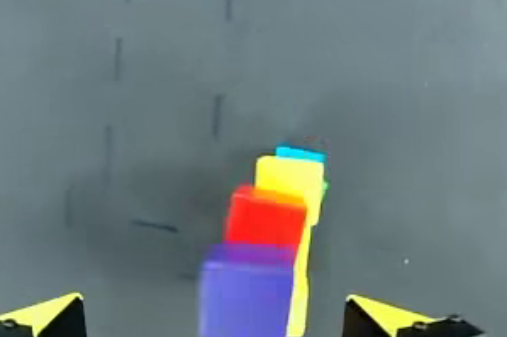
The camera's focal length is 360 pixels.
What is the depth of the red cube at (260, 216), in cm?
14.2
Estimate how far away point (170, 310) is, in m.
0.27
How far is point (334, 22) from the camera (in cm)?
23.8
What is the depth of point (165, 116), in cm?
26.2
